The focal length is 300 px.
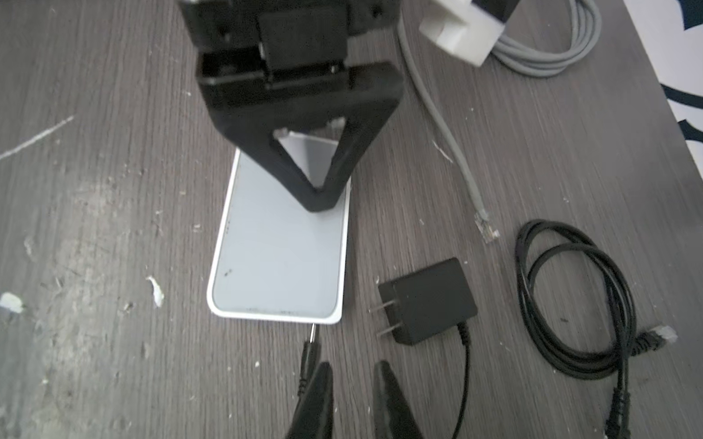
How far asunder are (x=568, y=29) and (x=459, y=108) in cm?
21.8

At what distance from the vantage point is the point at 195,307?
17.0 cm

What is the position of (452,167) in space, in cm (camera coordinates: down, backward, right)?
(-4.0, -24.2, 8.2)

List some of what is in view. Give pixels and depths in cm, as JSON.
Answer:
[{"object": "black coil", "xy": [575, 304], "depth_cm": 24.1}, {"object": "single plug", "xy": [310, 352], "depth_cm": 17.7}]

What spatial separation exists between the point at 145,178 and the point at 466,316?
20.7 centimetres

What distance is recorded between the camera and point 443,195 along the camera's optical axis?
0.232 m

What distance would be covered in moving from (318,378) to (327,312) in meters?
0.081

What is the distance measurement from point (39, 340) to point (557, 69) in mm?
446

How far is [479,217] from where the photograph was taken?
0.222 m

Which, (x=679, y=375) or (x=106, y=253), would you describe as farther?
(x=679, y=375)

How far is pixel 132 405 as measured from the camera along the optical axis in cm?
15.2

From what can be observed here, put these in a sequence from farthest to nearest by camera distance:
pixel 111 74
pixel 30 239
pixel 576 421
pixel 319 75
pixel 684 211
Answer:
pixel 684 211 → pixel 576 421 → pixel 111 74 → pixel 30 239 → pixel 319 75

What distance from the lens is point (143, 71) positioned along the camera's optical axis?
19.6 centimetres

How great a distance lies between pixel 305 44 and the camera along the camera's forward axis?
8.9cm

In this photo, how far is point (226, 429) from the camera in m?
0.160

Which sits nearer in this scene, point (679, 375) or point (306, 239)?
point (306, 239)

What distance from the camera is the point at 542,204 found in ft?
0.847

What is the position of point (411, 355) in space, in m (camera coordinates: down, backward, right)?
(0.080, -0.194, 0.038)
